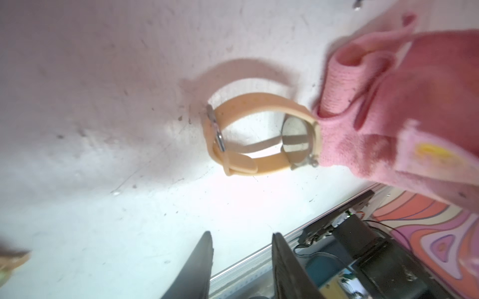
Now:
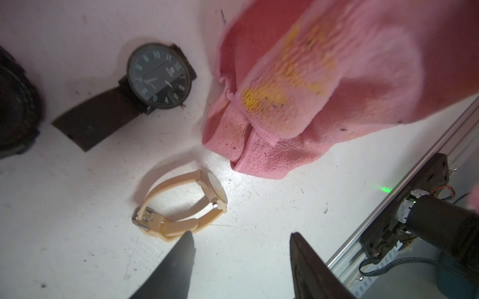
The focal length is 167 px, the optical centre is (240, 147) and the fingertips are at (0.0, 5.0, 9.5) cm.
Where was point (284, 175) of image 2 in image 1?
[332, 164]
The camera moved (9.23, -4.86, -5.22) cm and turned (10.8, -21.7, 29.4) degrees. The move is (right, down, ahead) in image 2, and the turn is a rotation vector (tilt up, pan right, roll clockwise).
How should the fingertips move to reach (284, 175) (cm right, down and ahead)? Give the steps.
In image 1: (332, 164)
Lens distortion: small
Corrected for the turn = (332, 164) rotated by (-10.8, 21.7, -29.4) degrees = (446, 121)
Parallax in x = 446 - 284 = 162 px
Pixels from centre = 446 - 240 = 206 px
Depth = (focal length * move right - pixels from centre * move ahead) / parallax = (167 * 9.23 - 206 * (-5.22)) / 162 = (1541.41 - (-1075.32)) / 162 = 2616.73 / 162 = 16.2 cm
Right of the camera = (x - centre x) * depth / focal length = (284 - 240) * 16.2 / 167 = 4.3 cm
Down from the camera = (y - centre y) * depth / focal length = (175 - 147) * 16.2 / 167 = 2.7 cm
Offset = (right, down, depth) - fingertips = (4.3, 2.7, 16.2) - (0.0, 5.0, 9.5) = (4.3, -2.3, 6.7) cm
Would the fingertips close on that exact spot? no
